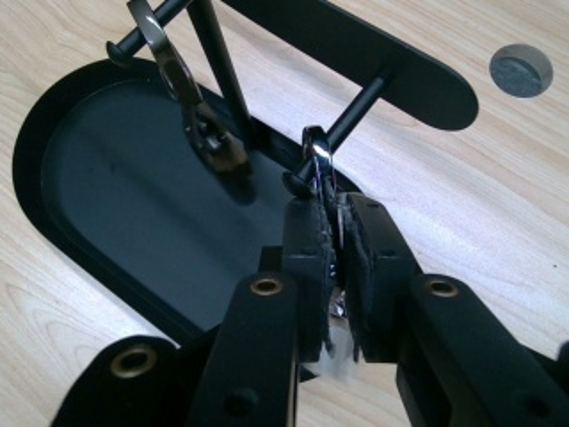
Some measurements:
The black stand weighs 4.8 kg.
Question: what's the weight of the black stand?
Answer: The black stand weighs 4.8 kg.

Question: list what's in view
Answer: black stand with pegs and tray base, two shiny metal items, black gripper, wood-grain surface, round grey spot

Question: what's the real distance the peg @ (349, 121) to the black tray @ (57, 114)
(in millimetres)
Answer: 301mm

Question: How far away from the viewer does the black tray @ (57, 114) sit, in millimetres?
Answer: 319mm

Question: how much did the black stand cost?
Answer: Can't tell the stand's price from a photo.

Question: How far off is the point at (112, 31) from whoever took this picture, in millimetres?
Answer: 347mm

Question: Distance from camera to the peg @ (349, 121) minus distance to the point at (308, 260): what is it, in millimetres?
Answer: 24mm

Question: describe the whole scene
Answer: A black gripper is holding a shiny metal item at a peg on a black stand. Another metal item hangs from a second peg, over the stand's rounded tray base. It all sits on a light wood-grain surface with a round grey spot at the upper right.

